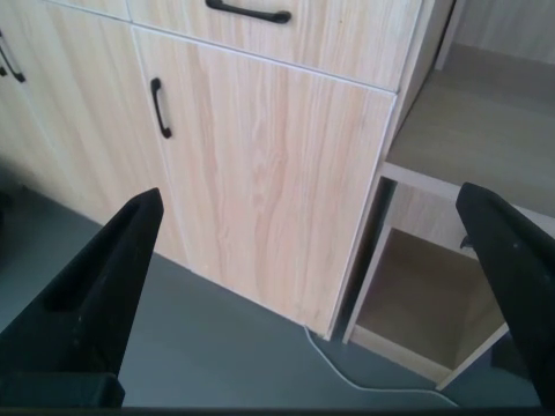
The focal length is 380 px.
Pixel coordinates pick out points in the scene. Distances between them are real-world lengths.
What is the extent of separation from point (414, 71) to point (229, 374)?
2.837 feet

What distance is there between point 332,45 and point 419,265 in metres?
0.77

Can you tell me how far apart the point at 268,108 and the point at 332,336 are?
0.73 meters

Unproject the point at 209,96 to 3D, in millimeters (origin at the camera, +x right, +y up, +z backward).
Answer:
(-112, 183, -630)

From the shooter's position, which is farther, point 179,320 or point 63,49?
point 179,320

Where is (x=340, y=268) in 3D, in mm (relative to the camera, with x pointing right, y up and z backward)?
(128, -126, -779)

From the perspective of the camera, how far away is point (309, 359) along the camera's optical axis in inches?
40.75

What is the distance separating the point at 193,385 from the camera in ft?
3.25

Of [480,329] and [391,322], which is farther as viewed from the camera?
[391,322]

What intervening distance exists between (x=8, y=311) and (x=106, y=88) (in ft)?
2.62

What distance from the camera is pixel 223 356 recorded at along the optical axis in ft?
3.40

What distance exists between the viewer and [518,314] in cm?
9.7

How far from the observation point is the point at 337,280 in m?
0.81

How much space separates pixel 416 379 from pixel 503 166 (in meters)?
0.69

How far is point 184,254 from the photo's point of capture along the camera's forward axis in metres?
1.07

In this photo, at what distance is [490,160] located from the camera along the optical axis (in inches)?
22.45

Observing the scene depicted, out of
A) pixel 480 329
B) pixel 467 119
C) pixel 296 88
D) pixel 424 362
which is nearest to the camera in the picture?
pixel 296 88

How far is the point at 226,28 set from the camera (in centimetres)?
53.4

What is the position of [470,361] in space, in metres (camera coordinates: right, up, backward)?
(0.429, -0.343, -0.846)

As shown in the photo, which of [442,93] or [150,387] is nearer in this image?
[442,93]

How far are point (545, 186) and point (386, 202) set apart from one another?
0.786 feet

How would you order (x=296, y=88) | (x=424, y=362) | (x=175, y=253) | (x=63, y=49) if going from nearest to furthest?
(x=296, y=88), (x=63, y=49), (x=424, y=362), (x=175, y=253)

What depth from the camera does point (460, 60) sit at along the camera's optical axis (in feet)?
2.48
